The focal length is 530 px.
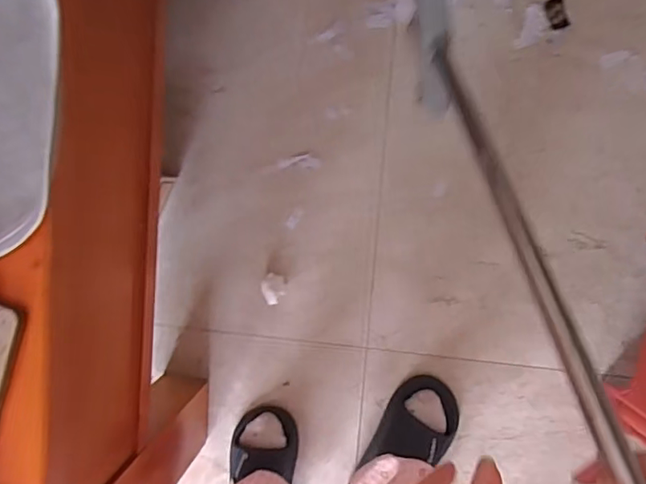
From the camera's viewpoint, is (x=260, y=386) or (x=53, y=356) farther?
(x=260, y=386)

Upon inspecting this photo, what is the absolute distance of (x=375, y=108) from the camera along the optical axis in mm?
868

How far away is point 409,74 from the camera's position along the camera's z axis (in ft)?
2.816

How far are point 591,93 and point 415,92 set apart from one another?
10.81 inches

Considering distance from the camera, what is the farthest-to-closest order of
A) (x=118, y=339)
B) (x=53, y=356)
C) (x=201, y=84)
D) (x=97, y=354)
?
(x=201, y=84)
(x=118, y=339)
(x=97, y=354)
(x=53, y=356)

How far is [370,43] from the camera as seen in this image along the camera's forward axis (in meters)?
0.856

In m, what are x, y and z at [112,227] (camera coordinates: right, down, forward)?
(-0.216, -0.015, 0.545)

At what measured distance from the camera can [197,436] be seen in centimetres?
92.8

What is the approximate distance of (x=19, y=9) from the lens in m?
0.399

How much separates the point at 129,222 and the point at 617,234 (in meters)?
0.731

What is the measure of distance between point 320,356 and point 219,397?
0.662 ft

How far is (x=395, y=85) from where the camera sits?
2.833ft

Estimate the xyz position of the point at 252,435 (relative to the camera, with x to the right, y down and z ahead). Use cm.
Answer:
(-12.1, 33.1, 90.6)

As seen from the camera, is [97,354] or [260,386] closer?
[97,354]

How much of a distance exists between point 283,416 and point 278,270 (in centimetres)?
25.8

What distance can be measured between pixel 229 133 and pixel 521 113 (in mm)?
472

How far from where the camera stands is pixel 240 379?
93.5 cm

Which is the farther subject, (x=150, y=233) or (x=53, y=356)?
(x=150, y=233)

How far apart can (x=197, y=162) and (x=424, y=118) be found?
1.248ft

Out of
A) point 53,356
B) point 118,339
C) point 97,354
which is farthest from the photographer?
point 118,339

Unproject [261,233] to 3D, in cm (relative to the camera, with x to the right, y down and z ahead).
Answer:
(-10.5, -1.4, 90.1)

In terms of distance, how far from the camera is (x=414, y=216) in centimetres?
88.0

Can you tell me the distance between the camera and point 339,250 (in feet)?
2.932
